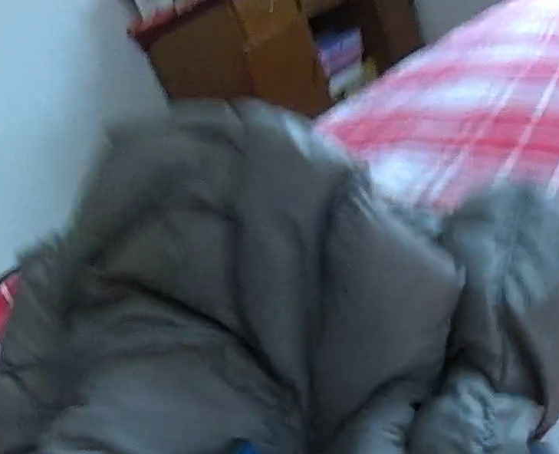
Q: Find which of the surface at x=148, y=34 and the surface at x=359, y=14 lies farther from the camera.
A: Of the surface at x=148, y=34 and the surface at x=359, y=14, the one farther from the camera is the surface at x=359, y=14.
Q: Which is closest to the camera between the surface at x=52, y=226 and the surface at x=408, y=75?
A: Looking at the surface at x=52, y=226 and the surface at x=408, y=75, what sits nearer the lens is the surface at x=408, y=75.
Q: In this picture, how far from the camera is the surface at x=386, y=36?
A: Along the camera's viewing axis, the surface at x=386, y=36 is 2.03 m out.
